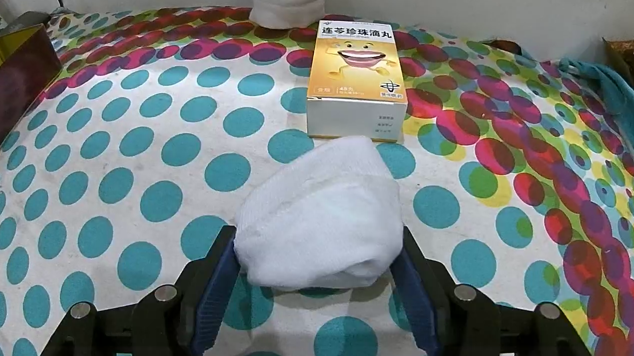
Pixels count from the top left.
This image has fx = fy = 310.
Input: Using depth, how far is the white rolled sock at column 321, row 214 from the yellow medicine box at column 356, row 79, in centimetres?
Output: 8.8 cm.
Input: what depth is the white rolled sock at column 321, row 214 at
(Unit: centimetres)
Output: 9.2 cm.
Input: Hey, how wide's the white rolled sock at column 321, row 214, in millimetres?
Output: 58 mm.
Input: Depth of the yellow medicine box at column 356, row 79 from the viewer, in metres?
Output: 0.156 m.
